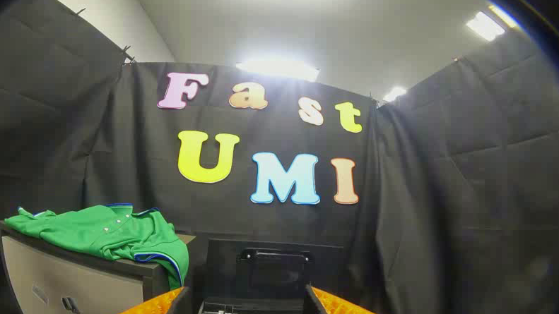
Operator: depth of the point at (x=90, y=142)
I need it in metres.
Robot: Around 0.934m.
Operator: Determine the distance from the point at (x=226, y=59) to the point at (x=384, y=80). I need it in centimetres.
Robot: approx 208.4cm
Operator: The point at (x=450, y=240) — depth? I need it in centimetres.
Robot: It's about 72.2cm away.
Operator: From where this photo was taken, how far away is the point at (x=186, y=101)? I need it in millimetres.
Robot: 1248mm or so.
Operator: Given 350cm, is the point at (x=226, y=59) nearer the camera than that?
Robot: yep
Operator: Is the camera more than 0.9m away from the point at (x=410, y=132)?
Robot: yep
